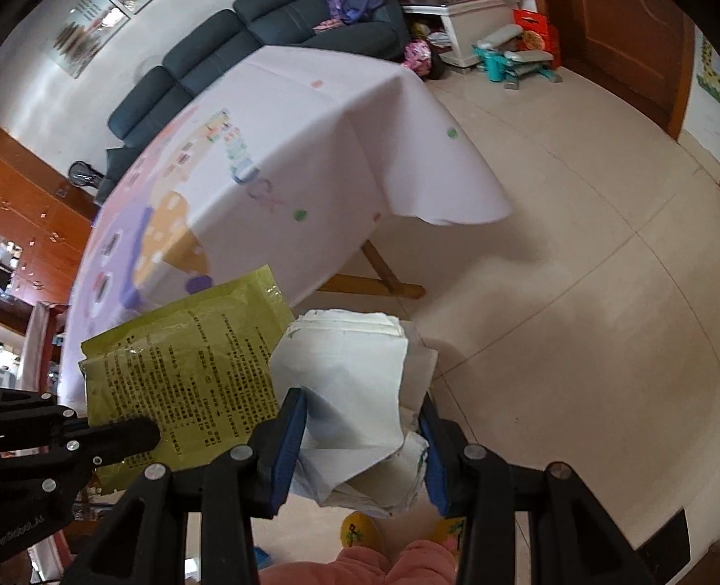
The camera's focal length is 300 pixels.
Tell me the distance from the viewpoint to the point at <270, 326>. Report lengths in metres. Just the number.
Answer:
0.175
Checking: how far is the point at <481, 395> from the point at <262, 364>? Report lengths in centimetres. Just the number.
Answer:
63.1
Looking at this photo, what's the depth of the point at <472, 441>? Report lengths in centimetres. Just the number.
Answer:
60.4
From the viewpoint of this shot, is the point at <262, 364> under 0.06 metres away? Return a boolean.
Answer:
False
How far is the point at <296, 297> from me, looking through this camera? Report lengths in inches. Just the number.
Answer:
13.3
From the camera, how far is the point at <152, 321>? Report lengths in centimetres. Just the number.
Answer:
14.6
